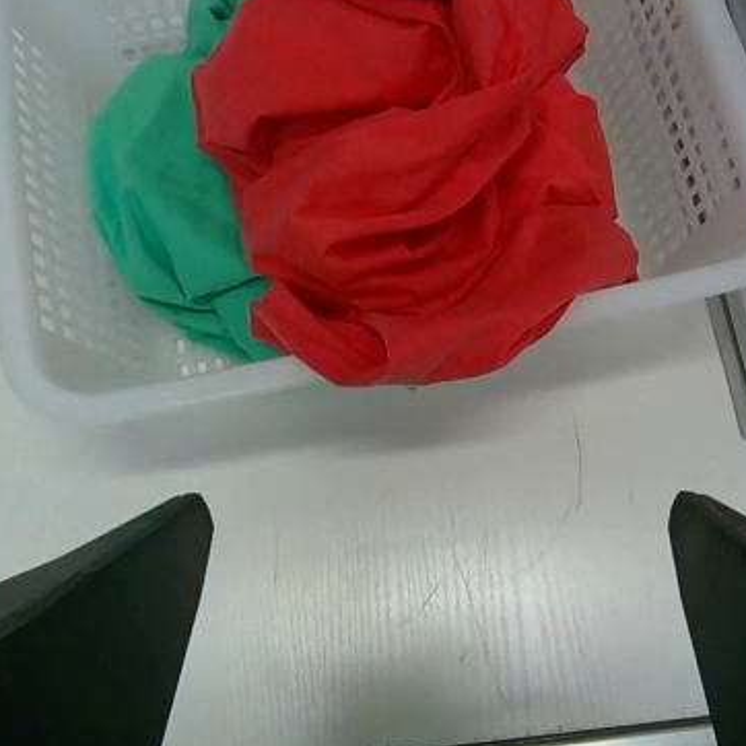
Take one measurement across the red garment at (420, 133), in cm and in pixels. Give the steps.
True size ~ 17.4 cm
Opposite edges: (230, 177), (588, 96)
Size in the image = sqrt((588 - 230)**2 + (177 - 96)**2) = 367 px
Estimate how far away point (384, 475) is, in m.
0.42
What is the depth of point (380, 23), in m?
0.32
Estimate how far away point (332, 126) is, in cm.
33.2
